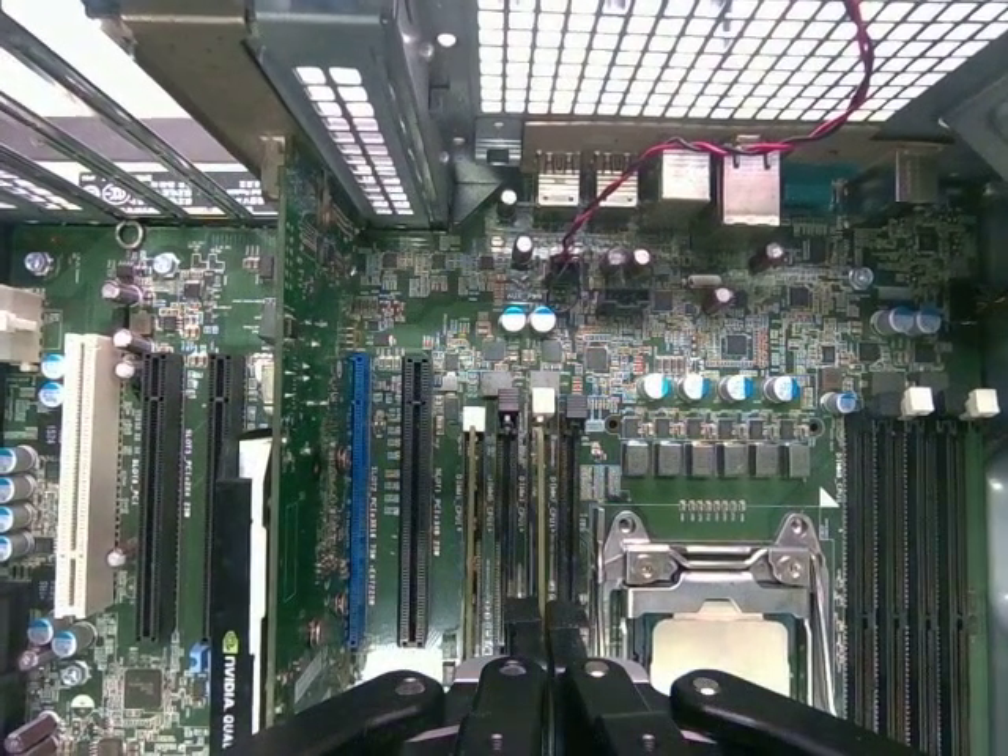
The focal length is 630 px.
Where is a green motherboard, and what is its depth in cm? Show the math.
Pixel: (463, 460)
Endpoints: (182, 452), (977, 451)
Span in pixels = √((977 − 182)² + (452 − 451)²) = 795 px
Actual span ≈ 26.0 cm
Distance = focal length × actual span ÷ span in pixels = 630 × 26.0 ÷ 795 = 20.6 cm
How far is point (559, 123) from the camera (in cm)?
17.0
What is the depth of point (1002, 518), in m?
0.201
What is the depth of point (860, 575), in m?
0.197
